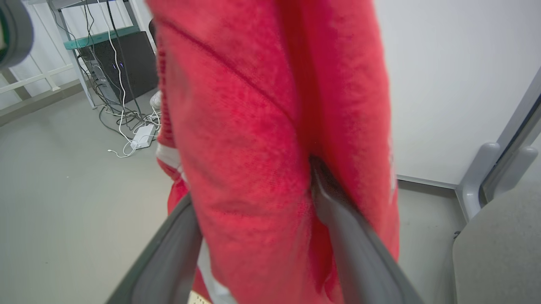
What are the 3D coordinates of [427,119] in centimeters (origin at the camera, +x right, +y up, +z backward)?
(41.2, 8.1, -52.2)

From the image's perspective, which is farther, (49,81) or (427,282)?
(49,81)

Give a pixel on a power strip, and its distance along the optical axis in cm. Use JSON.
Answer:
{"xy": [142, 137], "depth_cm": 115.0}

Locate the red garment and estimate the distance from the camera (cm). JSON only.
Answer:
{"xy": [262, 106], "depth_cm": 6.9}

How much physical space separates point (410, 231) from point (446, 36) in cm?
50.5

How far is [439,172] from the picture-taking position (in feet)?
1.951

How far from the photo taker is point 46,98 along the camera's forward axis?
1932mm

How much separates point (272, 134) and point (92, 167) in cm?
130.8

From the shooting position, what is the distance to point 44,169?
3.507 feet

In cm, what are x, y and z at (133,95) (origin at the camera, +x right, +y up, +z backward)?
(-109.4, 44.6, -165.3)

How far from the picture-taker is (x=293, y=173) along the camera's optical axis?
3.07 inches

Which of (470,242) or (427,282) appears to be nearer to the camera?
(470,242)

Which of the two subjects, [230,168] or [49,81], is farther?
[49,81]

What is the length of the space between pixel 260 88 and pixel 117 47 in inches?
74.95

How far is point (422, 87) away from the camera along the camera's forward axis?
484mm

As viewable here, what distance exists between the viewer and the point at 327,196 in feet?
0.242

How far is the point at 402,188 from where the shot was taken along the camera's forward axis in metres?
0.702

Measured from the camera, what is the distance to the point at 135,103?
1571 mm

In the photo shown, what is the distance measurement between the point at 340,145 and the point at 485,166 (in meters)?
0.723
